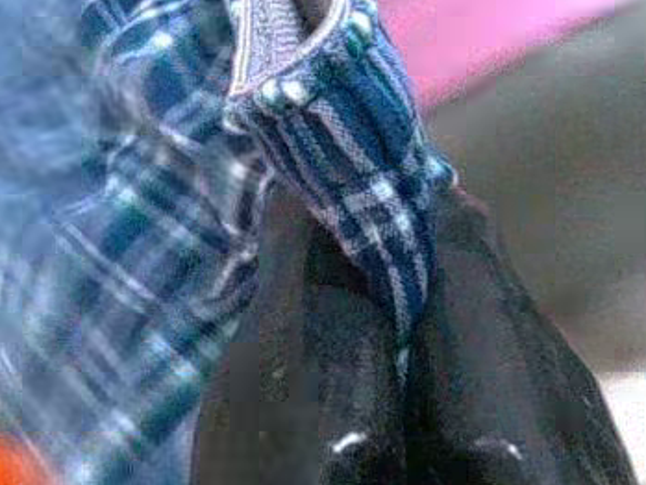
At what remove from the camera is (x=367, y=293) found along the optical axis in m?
0.067

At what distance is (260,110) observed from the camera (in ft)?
0.201

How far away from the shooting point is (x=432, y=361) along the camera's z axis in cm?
6.5

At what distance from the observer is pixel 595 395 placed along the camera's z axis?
6.5 cm

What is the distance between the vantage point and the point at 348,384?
2.38 inches

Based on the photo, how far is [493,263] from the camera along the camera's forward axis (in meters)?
0.069

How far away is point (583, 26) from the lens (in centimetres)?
70.3

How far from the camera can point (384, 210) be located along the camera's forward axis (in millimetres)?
67
